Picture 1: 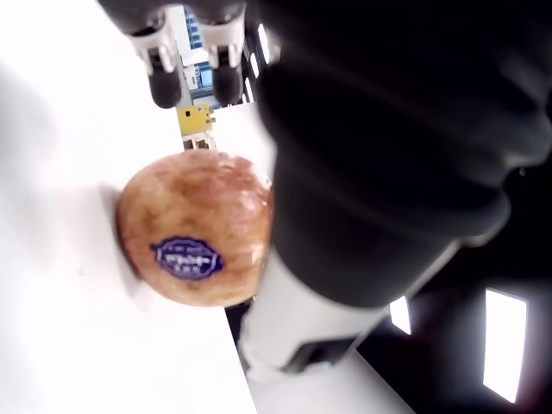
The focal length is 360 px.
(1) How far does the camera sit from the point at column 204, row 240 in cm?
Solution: 13.1 cm
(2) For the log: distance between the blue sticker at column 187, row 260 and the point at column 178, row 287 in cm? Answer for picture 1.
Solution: 1.6 cm
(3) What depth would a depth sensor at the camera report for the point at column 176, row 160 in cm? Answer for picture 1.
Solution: 14.2 cm
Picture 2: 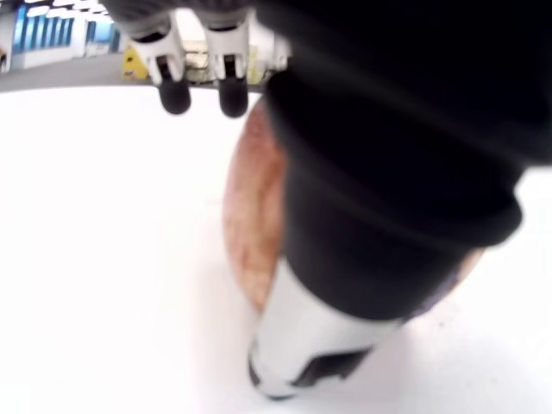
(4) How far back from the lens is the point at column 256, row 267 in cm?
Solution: 9.5 cm
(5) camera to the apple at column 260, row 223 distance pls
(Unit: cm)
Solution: 9.2 cm
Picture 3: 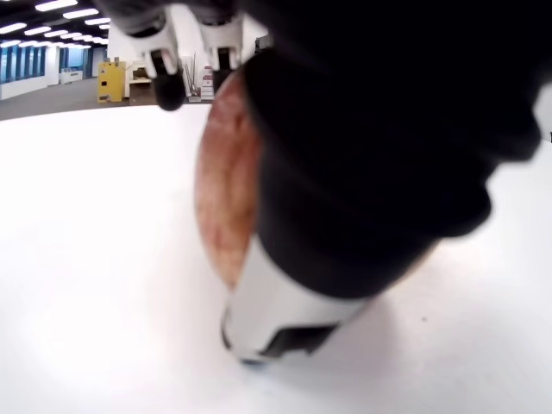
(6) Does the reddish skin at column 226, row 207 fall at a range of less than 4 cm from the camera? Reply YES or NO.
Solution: NO
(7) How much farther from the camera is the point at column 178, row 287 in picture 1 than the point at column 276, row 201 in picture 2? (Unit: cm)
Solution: 5.1 cm
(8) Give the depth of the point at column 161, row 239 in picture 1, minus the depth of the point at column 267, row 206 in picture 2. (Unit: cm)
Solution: 4.1 cm
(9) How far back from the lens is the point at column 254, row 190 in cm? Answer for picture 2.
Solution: 9.2 cm
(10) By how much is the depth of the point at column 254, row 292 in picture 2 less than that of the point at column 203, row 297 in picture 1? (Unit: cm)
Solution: 4.6 cm
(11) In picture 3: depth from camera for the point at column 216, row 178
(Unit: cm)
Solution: 8.5 cm
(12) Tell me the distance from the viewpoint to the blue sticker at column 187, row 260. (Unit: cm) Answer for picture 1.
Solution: 13.2 cm
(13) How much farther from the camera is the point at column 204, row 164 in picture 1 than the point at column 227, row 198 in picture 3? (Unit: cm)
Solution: 5.7 cm
